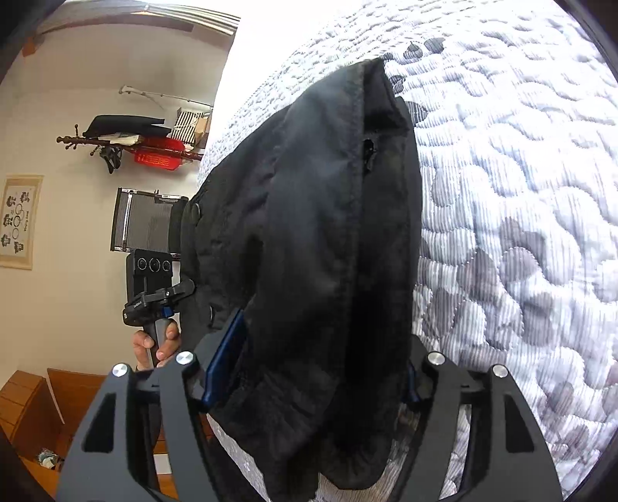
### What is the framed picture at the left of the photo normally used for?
Decoration

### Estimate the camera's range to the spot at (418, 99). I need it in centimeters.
11.3

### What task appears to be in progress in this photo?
A black garment is being handled, possibly folded, on a quilted bed.

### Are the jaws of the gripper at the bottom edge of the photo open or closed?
Open

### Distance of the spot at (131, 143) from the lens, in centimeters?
134.4

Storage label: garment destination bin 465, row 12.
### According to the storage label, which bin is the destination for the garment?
Bin 465

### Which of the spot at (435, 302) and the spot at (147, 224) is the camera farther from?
spot at (147, 224)

